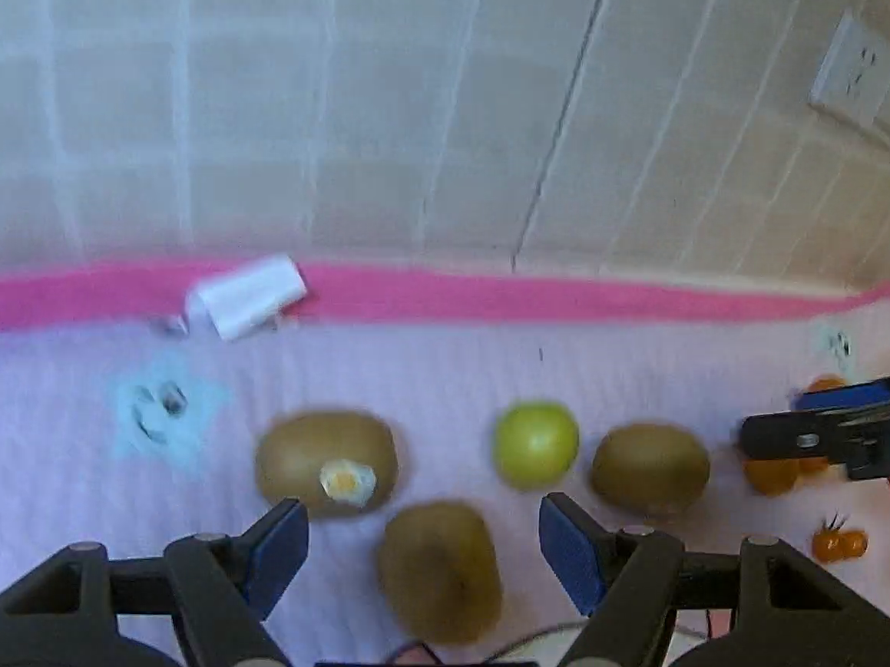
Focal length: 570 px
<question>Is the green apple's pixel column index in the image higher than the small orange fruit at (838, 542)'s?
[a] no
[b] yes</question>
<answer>a</answer>
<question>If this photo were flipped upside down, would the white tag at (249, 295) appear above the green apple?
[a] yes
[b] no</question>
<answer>b</answer>
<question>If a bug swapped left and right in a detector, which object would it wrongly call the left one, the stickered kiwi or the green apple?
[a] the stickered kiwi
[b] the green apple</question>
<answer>b</answer>
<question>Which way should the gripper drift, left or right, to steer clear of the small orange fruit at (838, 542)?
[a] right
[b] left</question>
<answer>b</answer>
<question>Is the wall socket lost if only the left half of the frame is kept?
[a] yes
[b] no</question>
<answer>a</answer>
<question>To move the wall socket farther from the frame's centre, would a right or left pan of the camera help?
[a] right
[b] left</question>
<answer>b</answer>
